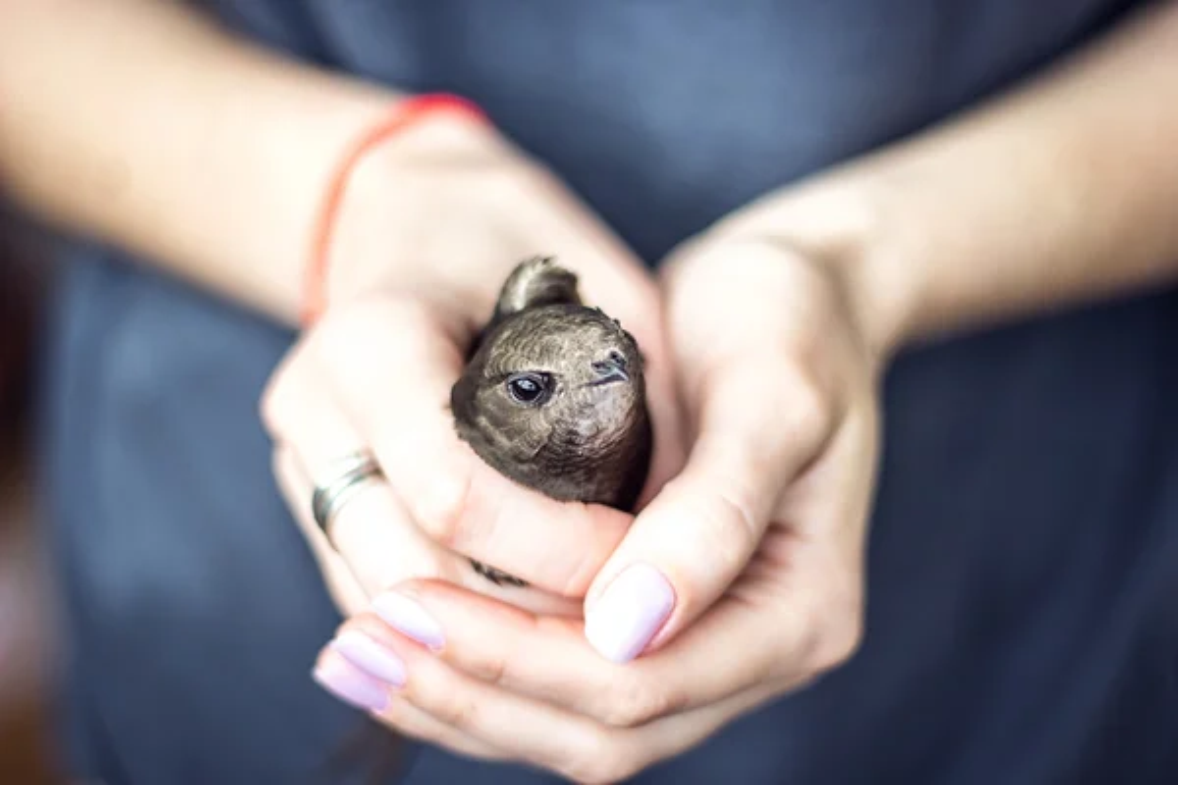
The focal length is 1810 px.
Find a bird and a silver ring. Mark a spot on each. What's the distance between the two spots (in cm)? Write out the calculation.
Bird: pixel (544, 417), depth ~ 32.0 cm
Silver ring: pixel (342, 487), depth ~ 33.5 cm
Difference across the image ~ 4.0 cm
Depth difference = 33.5 - 32.0 = 1.5 cm
Total distance = sqrt(difference across the image**2 + depth difference**2) = sqrt(4.0**2 + 1.5**2) = 4.3 cm
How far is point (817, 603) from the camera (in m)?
0.339
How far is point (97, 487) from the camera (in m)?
0.443
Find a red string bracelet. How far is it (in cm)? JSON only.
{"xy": [344, 175], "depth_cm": 38.3}
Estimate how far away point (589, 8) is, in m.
0.384
